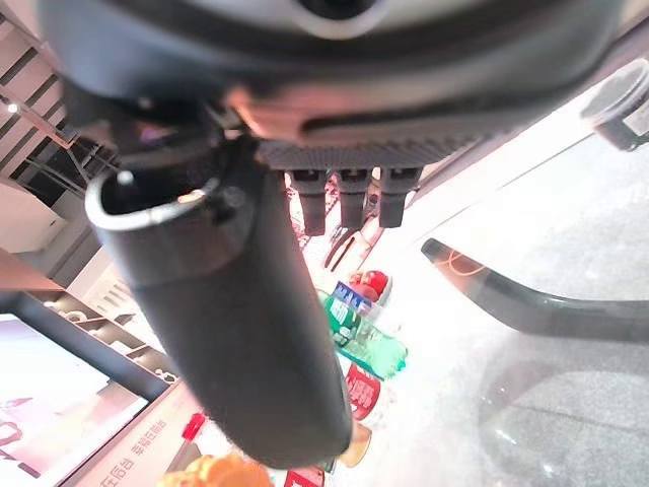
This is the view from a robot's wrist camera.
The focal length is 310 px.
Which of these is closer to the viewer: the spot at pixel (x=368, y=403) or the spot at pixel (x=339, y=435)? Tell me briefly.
Should be the spot at pixel (x=339, y=435).
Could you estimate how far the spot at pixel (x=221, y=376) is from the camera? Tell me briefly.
The spot at pixel (x=221, y=376) sits about 6 cm away.
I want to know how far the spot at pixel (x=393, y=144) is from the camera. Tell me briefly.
Looks like 6 cm.
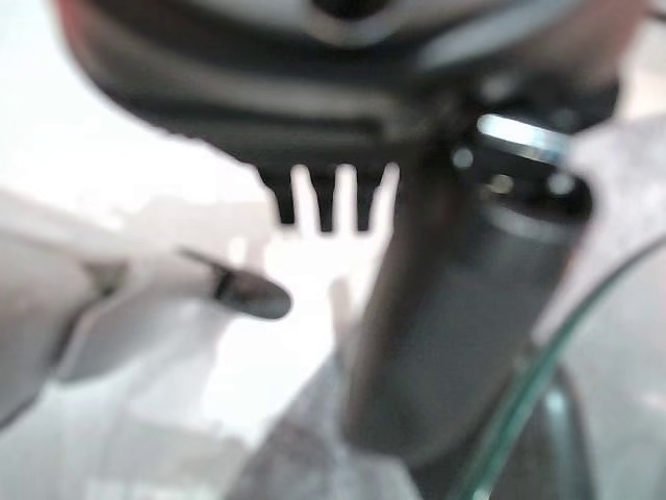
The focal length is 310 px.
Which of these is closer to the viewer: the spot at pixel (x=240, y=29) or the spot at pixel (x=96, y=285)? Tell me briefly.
Should be the spot at pixel (x=240, y=29).
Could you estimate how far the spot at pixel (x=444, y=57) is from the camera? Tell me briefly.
The spot at pixel (x=444, y=57) sits about 4 cm away.
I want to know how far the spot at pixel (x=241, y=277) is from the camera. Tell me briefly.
Looks like 47 cm.
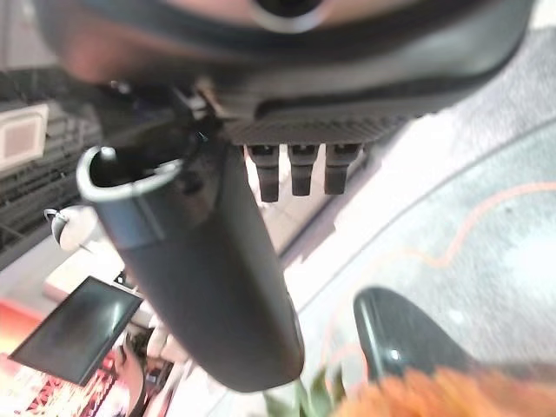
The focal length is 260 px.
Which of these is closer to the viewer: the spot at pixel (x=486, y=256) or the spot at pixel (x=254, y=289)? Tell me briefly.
Should be the spot at pixel (x=254, y=289).
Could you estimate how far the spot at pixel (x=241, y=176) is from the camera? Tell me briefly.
The spot at pixel (x=241, y=176) sits about 7 cm away.
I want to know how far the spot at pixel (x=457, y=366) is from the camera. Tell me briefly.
Looks like 17 cm.
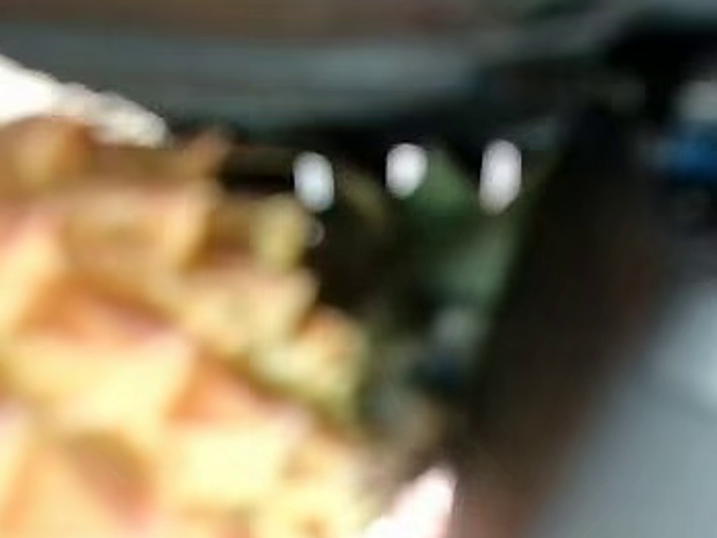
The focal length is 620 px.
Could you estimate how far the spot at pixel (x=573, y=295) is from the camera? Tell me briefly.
The spot at pixel (x=573, y=295) sits about 5 cm away.
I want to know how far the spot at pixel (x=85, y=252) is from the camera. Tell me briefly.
Looks like 7 cm.
